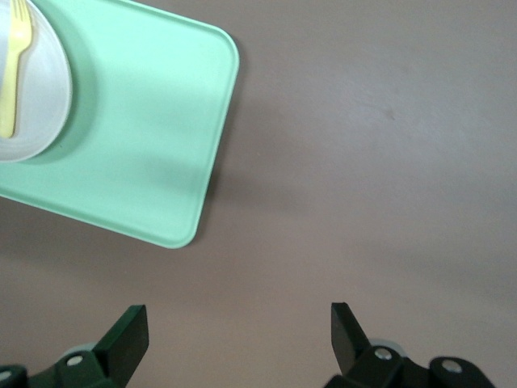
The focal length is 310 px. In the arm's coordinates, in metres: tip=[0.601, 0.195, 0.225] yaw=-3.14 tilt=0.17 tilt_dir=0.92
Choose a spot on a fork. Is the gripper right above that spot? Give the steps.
Fork: at (20, 32)
Where the gripper would land: (268, 199)
Offset right in the image: about -0.268 m
Offset up in the image: about 0.188 m
Image right, in the arm's axes = (cos(yaw), sin(yaw)) = (cos(-3.14), sin(-3.14)) = (-1.000, -0.002)
Image up, in the arm's axes = (-sin(yaw), cos(yaw)) = (0.002, -1.000)
Move = offset right * image right + offset up * image up = -0.268 * (-1.000, -0.002) + 0.188 * (0.002, -1.000) = (0.268, -0.187) m
New position = tip + move = (0.601, 0.195) + (0.268, -0.187) = (0.869, 0.008) m
Distance to move = sqrt(0.268^2 + (-0.187)^2) = 0.327 m
Lined up (within 0.02 m)? 0.327 >= 0.02, so no
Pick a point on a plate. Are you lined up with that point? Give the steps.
Plate: at (45, 78)
Where the gripper would land: (268, 199)
Offset right in the image: about -0.255 m
Offset up in the image: about 0.141 m
Image right, in the arm's axes = (cos(yaw), sin(yaw)) = (cos(-3.14), sin(-3.14)) = (-1.000, -0.002)
Image up, in the arm's axes = (-sin(yaw), cos(yaw)) = (0.002, -1.000)
Move = offset right * image right + offset up * image up = -0.255 * (-1.000, -0.002) + 0.141 * (0.002, -1.000) = (0.255, -0.140) m
New position = tip + move = (0.601, 0.195) + (0.255, -0.140) = (0.856, 0.055) m
Distance to move = sqrt(0.255^2 + (-0.140)^2) = 0.291 m
Lined up (within 0.02 m)? 0.291 >= 0.02, so no
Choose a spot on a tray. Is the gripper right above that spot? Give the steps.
Tray: at (126, 169)
Where the gripper would land: (268, 199)
Offset right in the image: about -0.174 m
Offset up in the image: about 0.036 m
Image right, in the arm's axes = (cos(yaw), sin(yaw)) = (cos(-3.14), sin(-3.14)) = (-1.000, -0.002)
Image up, in the arm's axes = (-sin(yaw), cos(yaw)) = (0.002, -1.000)
Move = offset right * image right + offset up * image up = -0.174 * (-1.000, -0.002) + 0.036 * (0.002, -1.000) = (0.174, -0.036) m
New position = tip + move = (0.601, 0.195) + (0.174, -0.036) = (0.775, 0.159) m
Distance to move = sqrt(0.174^2 + (-0.036)^2) = 0.178 m
Lined up (within 0.02 m)? 0.178 >= 0.02, so no
